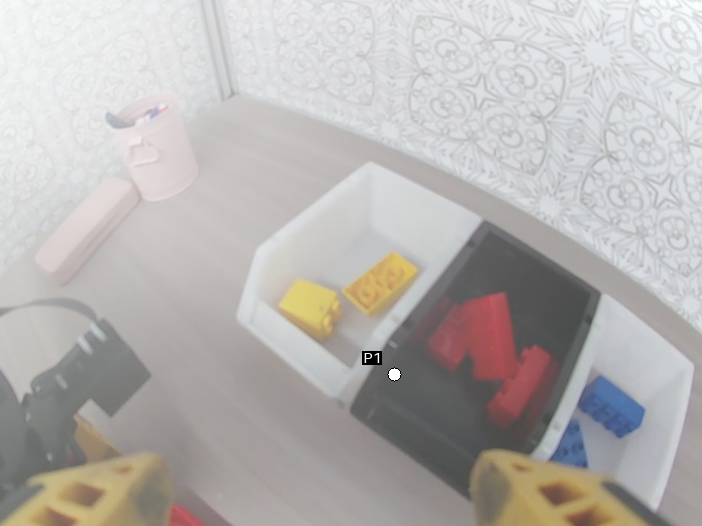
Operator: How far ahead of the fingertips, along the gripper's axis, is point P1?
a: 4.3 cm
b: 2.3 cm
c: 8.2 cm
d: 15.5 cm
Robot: d
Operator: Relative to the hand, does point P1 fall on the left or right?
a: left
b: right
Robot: b
